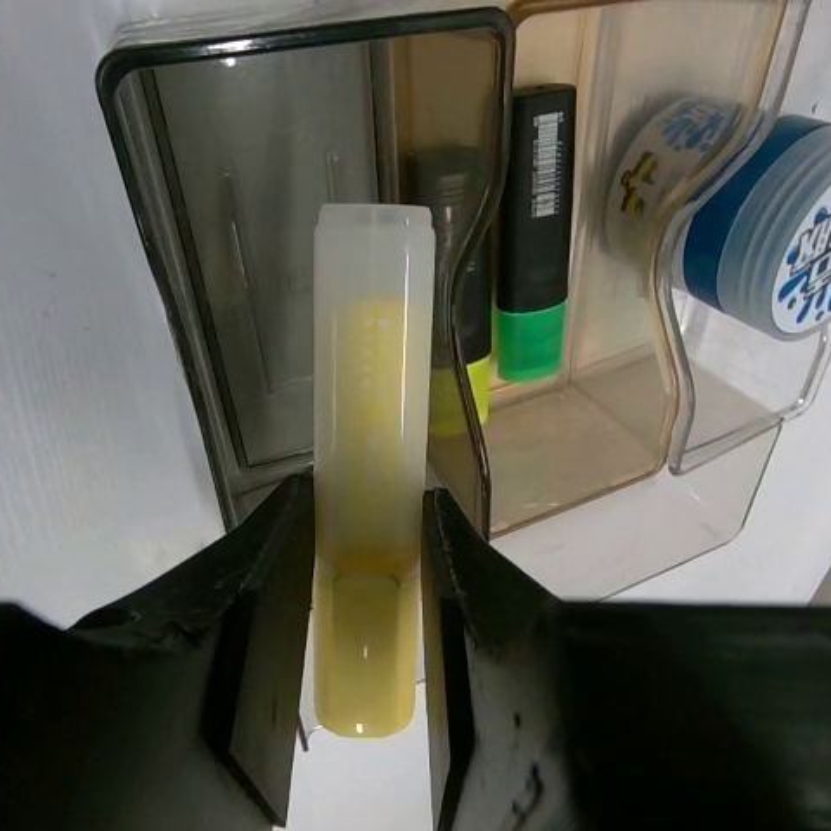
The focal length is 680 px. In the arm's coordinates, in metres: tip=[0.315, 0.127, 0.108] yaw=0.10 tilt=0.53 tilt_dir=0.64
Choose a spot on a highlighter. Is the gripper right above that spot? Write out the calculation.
Highlighter: at (535, 212)
Going straight down, the gripper lands at: (367, 497)
Offset right in the image ≈ 0.096 m
Offset up in the image ≈ 0.027 m
Image right, in the arm's axes = (cos(yaw), sin(yaw)) = (cos(0.10), sin(0.10)) = (0.995, 0.100)
Image up, in the arm's axes = (-sin(yaw), cos(yaw)) = (-0.100, 0.995)
Move = offset right × image right + offset up × image up = 0.096 × (0.995, 0.100) + 0.027 × (-0.100, 0.995) = (0.093, 0.036) m
Goal = tip + move = (0.315, 0.127) + (0.093, 0.036) = (0.408, 0.163) m
Length of the move = √(0.093² + 0.036²) = 0.100 m
Lined up (within 0.02 m)? 0.100 ≥ 0.02, so no
